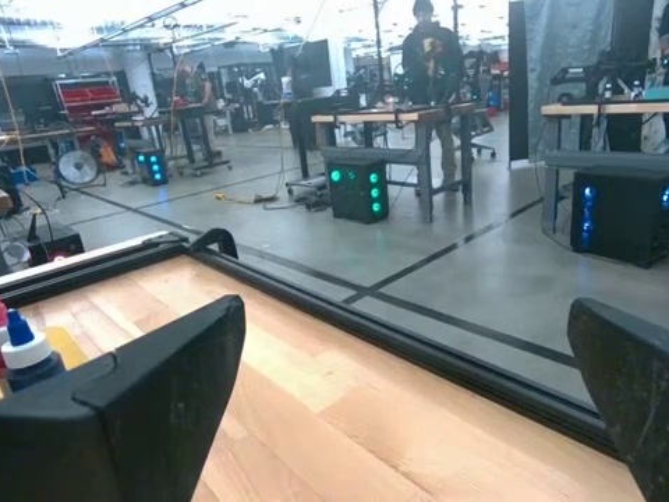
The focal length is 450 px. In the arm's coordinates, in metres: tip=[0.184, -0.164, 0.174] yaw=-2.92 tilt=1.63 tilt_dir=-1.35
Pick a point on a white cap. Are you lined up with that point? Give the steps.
White cap: at (27, 354)
Spot straight below the gripper: below the picture
Offset right in the picture ~ -0.265 m
Offset up in the picture ~ 0.184 m
Picture right, in the arm's axes = (cos(yaw), sin(yaw)) = (cos(-2.92), sin(-2.92)) = (-0.976, -0.220)
Picture up, in the arm's axes = (-sin(yaw), cos(yaw)) = (0.220, -0.976)
Move = offset right * picture right + offset up * picture up = -0.265 * (-0.976, -0.220) + 0.184 * (0.220, -0.976) = (0.299, -0.121) m
Goal = tip + move = (0.184, -0.164) + (0.299, -0.121) = (0.483, -0.285) m
Distance to move = sqrt(0.299**2 + (-0.121)**2) = 0.323 m
Lined up (within 0.02 m)? 0.323 >= 0.02, so no
